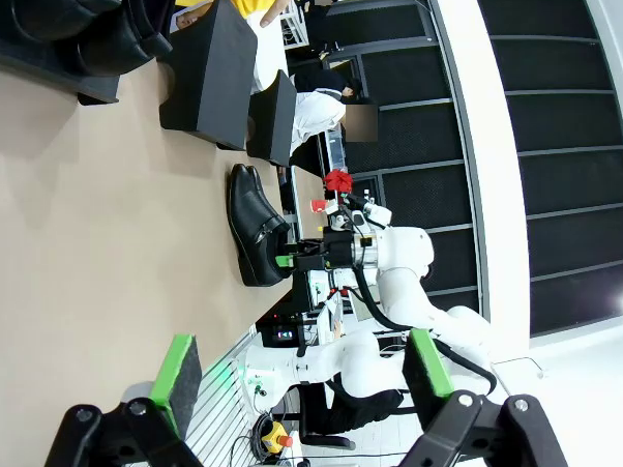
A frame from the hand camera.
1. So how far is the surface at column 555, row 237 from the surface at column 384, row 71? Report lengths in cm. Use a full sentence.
Measured point to point, the surface at column 555, row 237 and the surface at column 384, row 71 are 329 centimetres apart.
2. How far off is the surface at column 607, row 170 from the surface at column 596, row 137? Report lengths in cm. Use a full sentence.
In the real scene, the surface at column 596, row 137 and the surface at column 607, row 170 are separated by 48 centimetres, point to point.
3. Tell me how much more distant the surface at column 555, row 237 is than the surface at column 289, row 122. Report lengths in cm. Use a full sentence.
The surface at column 555, row 237 is farther from the camera than the surface at column 289, row 122 by 319 centimetres.
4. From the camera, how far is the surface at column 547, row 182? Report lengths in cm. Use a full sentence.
Looking through the camera, the surface at column 547, row 182 is about 423 centimetres away.
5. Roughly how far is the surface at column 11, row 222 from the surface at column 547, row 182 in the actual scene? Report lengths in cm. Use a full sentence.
From the surface at column 11, row 222 to the surface at column 547, row 182 it is 526 centimetres.
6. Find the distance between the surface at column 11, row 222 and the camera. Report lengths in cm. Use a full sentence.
Looking through the camera, the surface at column 11, row 222 is about 25 centimetres away.
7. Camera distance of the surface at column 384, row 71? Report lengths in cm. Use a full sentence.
The distance from the camera to the surface at column 384, row 71 is 494 centimetres.
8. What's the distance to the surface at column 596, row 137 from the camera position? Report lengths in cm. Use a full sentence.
In this image, the depth of the surface at column 596, row 137 is roughly 397 centimetres.
